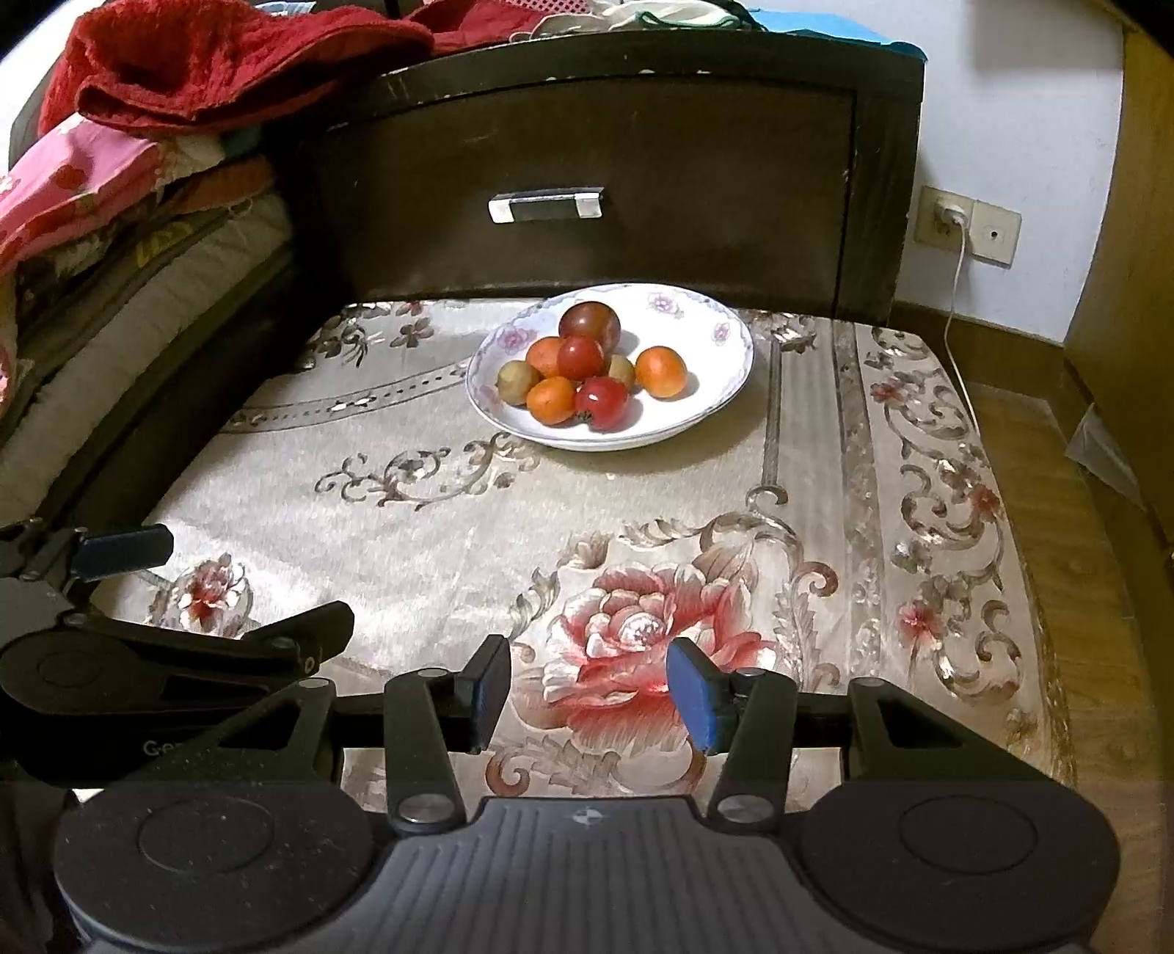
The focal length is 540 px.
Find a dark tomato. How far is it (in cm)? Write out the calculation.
Position in the image: (601, 402)
Opposite edges: (575, 403), (626, 403)
Apparent size = 626 - 575 = 51 px
Real size ~ 2.9 cm
Depth = focal length * real size / apparent size = 540 * 2.9 / 51 = 30.7 cm
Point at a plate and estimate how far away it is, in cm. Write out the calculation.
Position in the image: (715, 346)
Opposite edges: (465, 382), (753, 353)
Apparent size = sqrt((753 - 465)**2 + (382 - 353)**2) = 289 px
Real size ~ 17.8 cm
Depth = focal length * real size / apparent size = 540 * 17.8 / 289 = 33.3 cm
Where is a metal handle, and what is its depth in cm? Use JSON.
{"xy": [544, 203], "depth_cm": 35.8}
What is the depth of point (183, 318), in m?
0.343
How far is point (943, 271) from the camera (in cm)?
62.4
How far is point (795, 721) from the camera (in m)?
0.077
